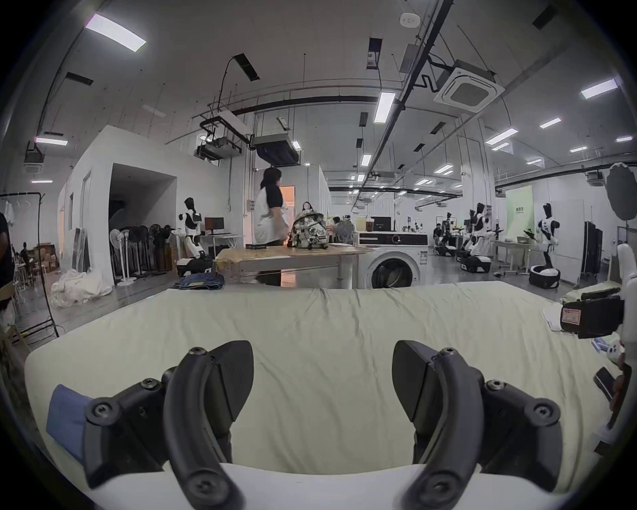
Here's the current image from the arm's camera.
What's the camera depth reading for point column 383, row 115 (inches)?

132.9 inches

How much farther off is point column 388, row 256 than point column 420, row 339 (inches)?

38.2 inches

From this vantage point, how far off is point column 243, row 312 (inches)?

25.1 inches

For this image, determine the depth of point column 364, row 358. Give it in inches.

16.1 inches

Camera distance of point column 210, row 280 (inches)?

35.6 inches

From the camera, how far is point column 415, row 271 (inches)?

56.6 inches

